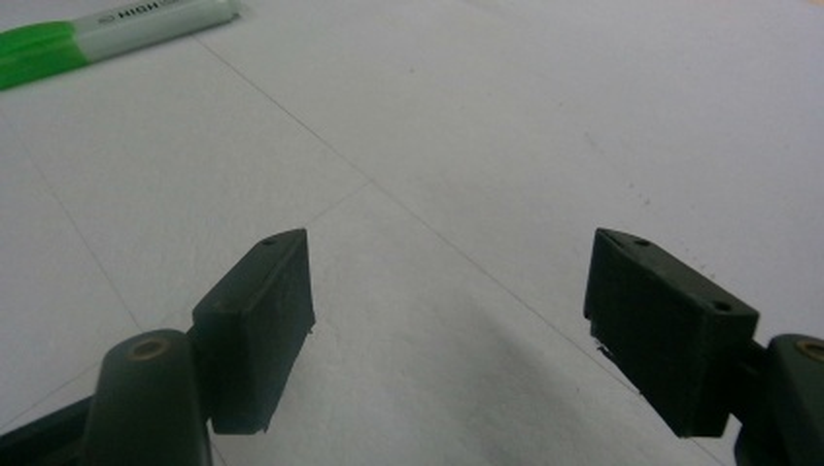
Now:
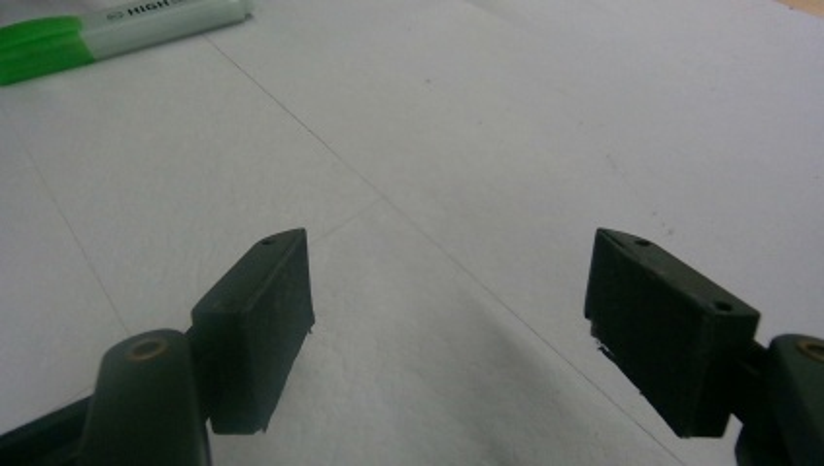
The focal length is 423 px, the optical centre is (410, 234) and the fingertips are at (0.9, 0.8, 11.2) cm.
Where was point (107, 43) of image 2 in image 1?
[100, 46]
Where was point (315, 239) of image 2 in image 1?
[307, 222]
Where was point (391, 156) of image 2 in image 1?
[378, 141]
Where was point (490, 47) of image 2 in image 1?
[471, 37]
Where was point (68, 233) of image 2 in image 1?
[70, 225]
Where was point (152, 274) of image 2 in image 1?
[152, 259]
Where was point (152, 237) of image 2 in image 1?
[150, 225]
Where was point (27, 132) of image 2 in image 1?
[26, 132]
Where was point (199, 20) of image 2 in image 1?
[188, 21]
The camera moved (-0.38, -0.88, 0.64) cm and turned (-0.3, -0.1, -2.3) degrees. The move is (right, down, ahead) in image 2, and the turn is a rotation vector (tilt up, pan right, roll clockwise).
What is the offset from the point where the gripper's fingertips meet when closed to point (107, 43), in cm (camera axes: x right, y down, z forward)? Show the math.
In image 1: (100, 46)
Lens distortion: small
Corrected for the turn = (100, 46) rotated by (0.3, 0.1, 2.3) degrees = (108, 31)
Disparity in y = 31 − 43 = -12 px
Pixels from centre = 31 − 234 = -203 px
Depth = (focal length × move down − pixels from centre × move ahead) / disparity = (423 × (-0.88) − (-203) × 0.64) / (-12) = (-372.24 − (-129.92)) / (-12) = -242.32 / (-12) = 20.2 cm
Right of the camera ≈ -14.6 cm
Down from the camera ≈ -9.2 cm
Offset = (right, down, depth) − fingertips = (-14.6, -9.2, 20.2) − (0.9, 0.8, 11.2) = (-15.5, -10.0, 9.0) cm
Between the fingers? no
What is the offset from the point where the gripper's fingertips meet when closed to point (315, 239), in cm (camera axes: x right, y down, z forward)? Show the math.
In image 1: (307, 222)
Lens distortion: small
Corrected for the turn = (307, 222) rotated by (0.3, 0.1, 2.3) degrees = (308, 216)
Disparity in y = 216 − 239 = -23 px
Pixels from centre = 216 − 234 = -18 px
Depth = (focal length × move down − pixels from centre × move ahead) / disparity = (423 × (-0.88) − (-18) × 0.64) / (-23) = (-372.24 − (-11.52)) / (-23) = -360.72 / (-23) = 15.7 cm
Right of the camera = (x − centre x) × depth / focal length = (315 − 410) × 15.7 / 423 = -3.5 cm
Down from the camera = (y − centre y) × depth / focal length = (239 − 234) × 15.7 / 423 = 0.2 cm
Offset = (right, down, depth) − fingertips = (-3.5, 0.2, 15.7) − (0.9, 0.8, 11.2) = (-4.4, -0.6, 4.5) cm
Between the fingers? no
